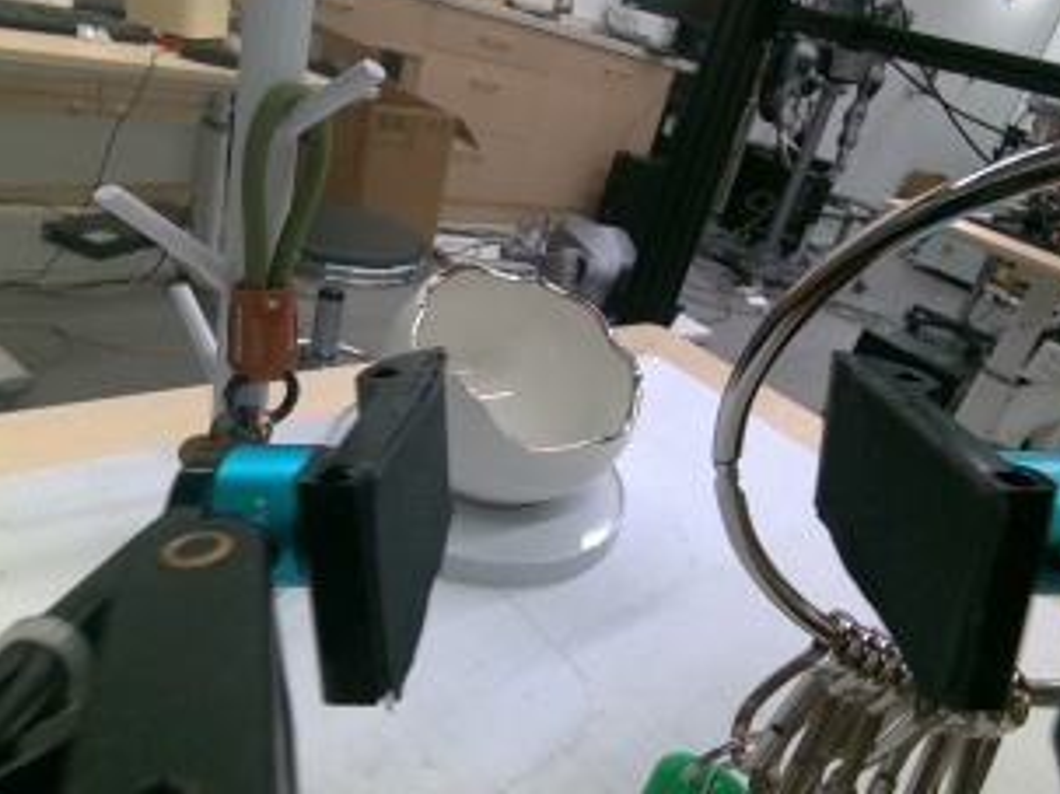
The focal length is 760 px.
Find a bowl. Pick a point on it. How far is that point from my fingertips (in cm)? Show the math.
Where the fingertips would meet: at (628, 424), depth ≈ 11.4 cm
Bowl: at (540, 372), depth ≈ 43.8 cm
Ahead = object depth − fingertip depth = 43.8 − 11.4 = 32.4 cm
Right of the fingertips ≈ -2.3 cm
Down from the fingertips ≈ -0.8 cm
Distance = √(ahead² + right² + down²) = √(32.4² + (-2.3)² + (-0.8)²) = 32.5 cm
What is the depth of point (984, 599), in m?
0.07
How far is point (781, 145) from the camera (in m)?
3.65
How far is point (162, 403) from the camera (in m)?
0.44
